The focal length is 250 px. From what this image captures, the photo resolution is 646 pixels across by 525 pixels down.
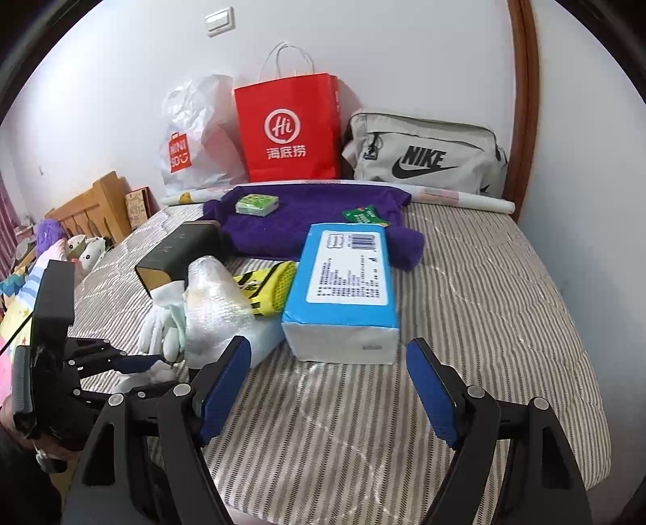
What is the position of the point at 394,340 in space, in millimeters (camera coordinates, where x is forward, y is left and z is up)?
(182, -51, -50)

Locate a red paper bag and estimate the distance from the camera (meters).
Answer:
[289, 129], 0.487 meters

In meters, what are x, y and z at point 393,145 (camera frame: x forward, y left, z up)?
(0.451, -0.136, 0.267)

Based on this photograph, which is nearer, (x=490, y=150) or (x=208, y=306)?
(x=208, y=306)

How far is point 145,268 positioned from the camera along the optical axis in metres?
0.25

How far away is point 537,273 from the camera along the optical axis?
0.29 meters

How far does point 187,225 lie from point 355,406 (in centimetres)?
32.7

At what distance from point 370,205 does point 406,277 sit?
0.19 m

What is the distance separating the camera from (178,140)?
47.4cm

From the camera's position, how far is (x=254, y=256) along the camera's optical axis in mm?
350

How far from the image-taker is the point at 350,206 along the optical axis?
1.487 ft

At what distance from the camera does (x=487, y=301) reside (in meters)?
0.26

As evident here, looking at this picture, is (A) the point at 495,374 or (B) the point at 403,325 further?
(B) the point at 403,325

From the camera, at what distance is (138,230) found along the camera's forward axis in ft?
1.63

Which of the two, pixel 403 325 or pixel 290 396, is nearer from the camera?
pixel 290 396

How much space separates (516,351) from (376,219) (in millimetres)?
264

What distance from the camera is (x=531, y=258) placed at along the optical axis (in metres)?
0.32

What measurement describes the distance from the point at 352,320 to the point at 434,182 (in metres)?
0.41

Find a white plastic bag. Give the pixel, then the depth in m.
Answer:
[194,137], 0.466 m

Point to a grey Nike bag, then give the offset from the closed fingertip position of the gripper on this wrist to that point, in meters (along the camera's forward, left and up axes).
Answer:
(424, 153), offset (0.308, -0.196, 0.283)
